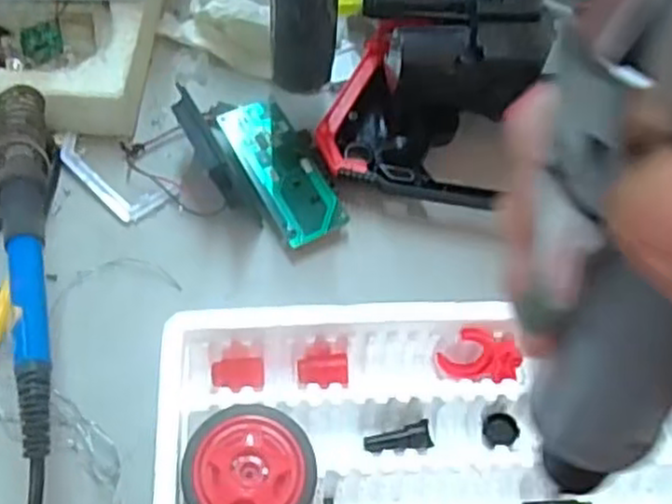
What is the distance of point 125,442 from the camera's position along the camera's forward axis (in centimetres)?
36.1

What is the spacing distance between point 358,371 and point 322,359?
0.02 meters

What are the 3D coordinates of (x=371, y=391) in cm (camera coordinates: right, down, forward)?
(1.7, 6.8, 36.0)

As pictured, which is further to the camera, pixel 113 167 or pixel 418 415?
pixel 113 167

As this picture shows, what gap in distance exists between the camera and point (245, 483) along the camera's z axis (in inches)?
12.18

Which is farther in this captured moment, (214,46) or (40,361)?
(214,46)

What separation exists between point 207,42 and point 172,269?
6.78 inches

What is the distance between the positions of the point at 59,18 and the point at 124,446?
285 millimetres

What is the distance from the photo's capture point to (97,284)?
400mm

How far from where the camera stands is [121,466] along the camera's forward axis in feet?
1.17

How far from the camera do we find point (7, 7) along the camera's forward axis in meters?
0.47

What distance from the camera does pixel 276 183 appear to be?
435mm

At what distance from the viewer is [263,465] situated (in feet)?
1.03

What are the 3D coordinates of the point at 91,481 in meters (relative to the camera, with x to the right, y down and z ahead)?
(-0.118, 0.111, 0.349)

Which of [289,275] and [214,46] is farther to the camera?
[214,46]

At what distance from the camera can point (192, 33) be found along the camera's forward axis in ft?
1.61

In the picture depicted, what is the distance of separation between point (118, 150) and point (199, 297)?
0.11 m

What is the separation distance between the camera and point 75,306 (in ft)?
1.28

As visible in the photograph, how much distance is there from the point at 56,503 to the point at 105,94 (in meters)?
0.23

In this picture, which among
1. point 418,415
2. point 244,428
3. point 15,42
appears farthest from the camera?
point 15,42

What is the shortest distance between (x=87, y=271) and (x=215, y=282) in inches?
2.85

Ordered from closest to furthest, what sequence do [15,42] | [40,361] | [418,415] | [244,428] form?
[40,361], [244,428], [418,415], [15,42]

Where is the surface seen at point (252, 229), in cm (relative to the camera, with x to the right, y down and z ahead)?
(-5.0, -1.3, 43.2)
